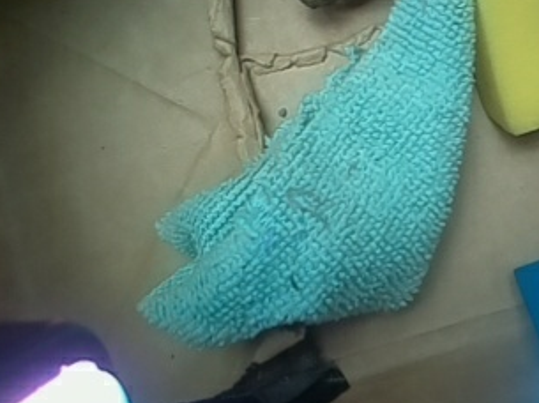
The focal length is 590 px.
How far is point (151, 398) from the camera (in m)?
0.18
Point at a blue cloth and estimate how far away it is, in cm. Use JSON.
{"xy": [322, 234], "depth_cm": 13.2}
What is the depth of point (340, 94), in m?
0.15
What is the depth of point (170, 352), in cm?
17.9
